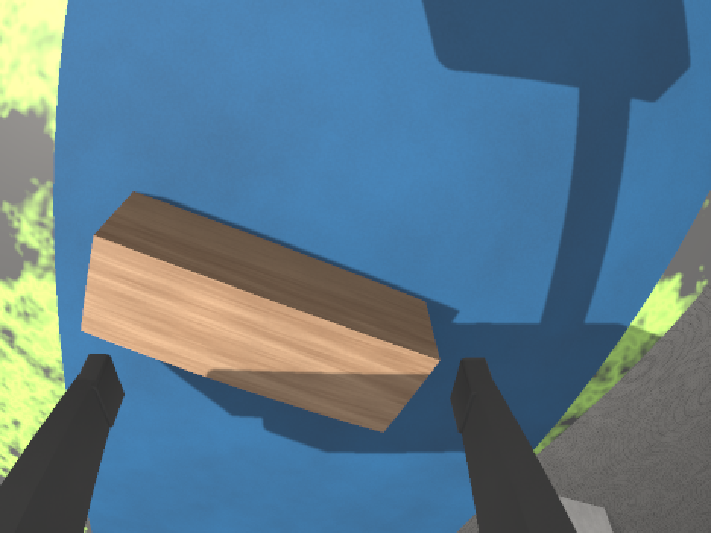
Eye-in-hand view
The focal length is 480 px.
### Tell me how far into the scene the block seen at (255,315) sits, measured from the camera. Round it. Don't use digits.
twelve centimetres

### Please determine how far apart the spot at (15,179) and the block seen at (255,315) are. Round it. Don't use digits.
ten centimetres

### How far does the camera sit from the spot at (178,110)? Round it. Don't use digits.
twelve centimetres

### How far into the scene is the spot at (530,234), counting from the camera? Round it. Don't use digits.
fourteen centimetres

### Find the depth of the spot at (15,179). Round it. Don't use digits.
thirteen centimetres

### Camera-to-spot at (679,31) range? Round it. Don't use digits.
eleven centimetres

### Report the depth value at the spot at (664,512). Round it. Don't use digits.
two hundred five centimetres

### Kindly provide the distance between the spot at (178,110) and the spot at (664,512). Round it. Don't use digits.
two hundred ninety-six centimetres

